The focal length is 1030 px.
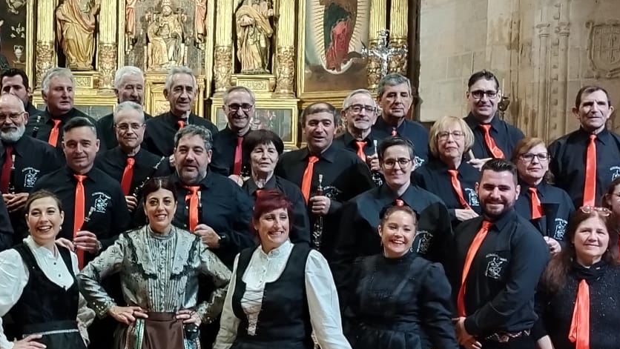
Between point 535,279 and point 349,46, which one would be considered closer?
point 535,279

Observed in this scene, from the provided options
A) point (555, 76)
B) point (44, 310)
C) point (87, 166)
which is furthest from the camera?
point (555, 76)

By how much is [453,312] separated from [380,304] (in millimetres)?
390

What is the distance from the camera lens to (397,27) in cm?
1301

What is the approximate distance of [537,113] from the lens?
405 inches

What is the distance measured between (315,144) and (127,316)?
175cm

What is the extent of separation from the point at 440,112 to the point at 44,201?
8877 millimetres

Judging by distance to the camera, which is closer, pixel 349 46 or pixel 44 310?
pixel 44 310

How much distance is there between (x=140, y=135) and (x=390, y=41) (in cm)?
787

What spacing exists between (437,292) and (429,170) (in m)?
1.09

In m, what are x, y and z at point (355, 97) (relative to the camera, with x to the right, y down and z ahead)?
(0.25, -0.43, 5.90)

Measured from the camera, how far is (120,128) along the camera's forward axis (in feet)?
17.9

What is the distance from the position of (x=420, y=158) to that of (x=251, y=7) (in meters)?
7.88

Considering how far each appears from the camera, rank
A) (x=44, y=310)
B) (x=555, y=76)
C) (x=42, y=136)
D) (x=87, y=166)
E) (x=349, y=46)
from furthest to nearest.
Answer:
(x=349, y=46) > (x=555, y=76) > (x=42, y=136) > (x=87, y=166) > (x=44, y=310)

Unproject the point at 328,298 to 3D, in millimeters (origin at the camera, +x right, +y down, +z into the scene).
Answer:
(70, 518, 4346)

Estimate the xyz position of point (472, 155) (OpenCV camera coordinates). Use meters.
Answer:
(0.87, -0.10, 5.89)

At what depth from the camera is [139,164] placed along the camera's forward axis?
217 inches

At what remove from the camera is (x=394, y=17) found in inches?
513

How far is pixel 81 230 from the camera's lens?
491cm

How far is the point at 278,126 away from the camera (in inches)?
515

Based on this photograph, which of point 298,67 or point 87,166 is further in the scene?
point 298,67

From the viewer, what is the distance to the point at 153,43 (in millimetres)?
13224

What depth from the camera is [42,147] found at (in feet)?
18.6
